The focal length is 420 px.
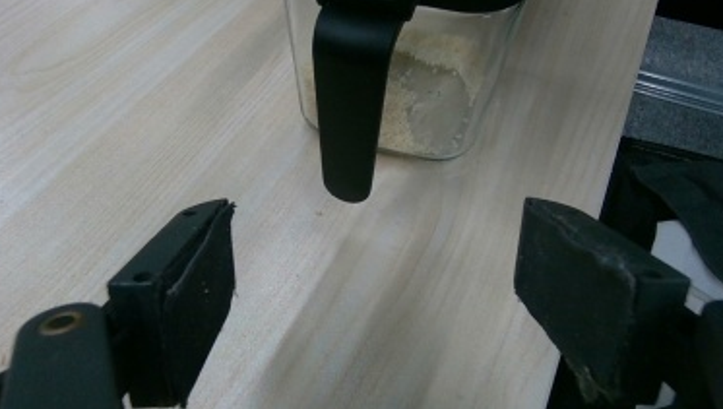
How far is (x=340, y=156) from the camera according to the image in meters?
0.122

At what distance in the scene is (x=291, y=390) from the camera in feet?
0.403

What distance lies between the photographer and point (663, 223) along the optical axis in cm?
24.2

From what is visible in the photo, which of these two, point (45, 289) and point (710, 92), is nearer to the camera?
point (45, 289)

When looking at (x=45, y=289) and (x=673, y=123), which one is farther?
(x=673, y=123)

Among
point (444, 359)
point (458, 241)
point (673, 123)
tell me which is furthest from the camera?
point (673, 123)

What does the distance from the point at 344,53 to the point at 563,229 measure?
0.060 meters

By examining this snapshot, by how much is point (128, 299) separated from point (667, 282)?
0.270 ft

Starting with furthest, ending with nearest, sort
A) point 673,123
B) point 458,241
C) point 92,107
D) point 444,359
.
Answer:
point 673,123 → point 92,107 → point 458,241 → point 444,359

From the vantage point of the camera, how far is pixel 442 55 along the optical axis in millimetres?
122

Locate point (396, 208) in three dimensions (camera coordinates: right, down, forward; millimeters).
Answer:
(13, 1, 156)

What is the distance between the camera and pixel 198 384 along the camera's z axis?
4.85 inches

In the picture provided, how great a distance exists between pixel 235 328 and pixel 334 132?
69 millimetres

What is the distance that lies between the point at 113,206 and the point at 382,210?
0.102 meters

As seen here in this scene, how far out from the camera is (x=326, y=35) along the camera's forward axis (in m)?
0.096

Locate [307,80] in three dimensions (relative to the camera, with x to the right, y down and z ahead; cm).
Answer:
(-2.0, -4.5, 15.0)

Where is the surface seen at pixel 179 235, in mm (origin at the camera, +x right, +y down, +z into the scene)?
(-34, 6, 77)

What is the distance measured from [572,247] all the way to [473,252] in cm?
6.8

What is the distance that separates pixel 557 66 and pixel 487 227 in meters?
0.096

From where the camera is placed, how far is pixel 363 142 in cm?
11.5

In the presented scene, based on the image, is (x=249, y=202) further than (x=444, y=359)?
Yes

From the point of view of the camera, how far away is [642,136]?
0.812 m

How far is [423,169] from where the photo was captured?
0.542 feet
